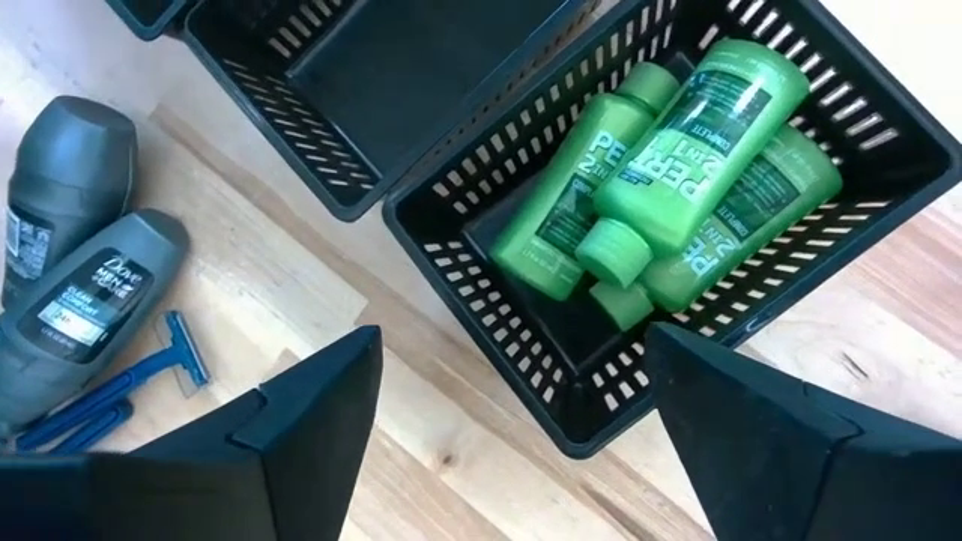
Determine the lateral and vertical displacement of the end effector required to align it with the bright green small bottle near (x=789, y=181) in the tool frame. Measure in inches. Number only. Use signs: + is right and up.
[4.0, 1.0]
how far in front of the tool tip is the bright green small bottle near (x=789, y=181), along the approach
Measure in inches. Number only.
3.1
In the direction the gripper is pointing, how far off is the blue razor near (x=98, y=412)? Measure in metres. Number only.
0.107
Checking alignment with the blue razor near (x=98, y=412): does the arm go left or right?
left
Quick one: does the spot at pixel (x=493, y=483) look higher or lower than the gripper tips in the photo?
lower
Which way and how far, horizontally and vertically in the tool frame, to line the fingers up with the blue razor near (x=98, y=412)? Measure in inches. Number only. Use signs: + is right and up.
[-7.9, -3.8]
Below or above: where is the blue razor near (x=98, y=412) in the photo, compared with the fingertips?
below
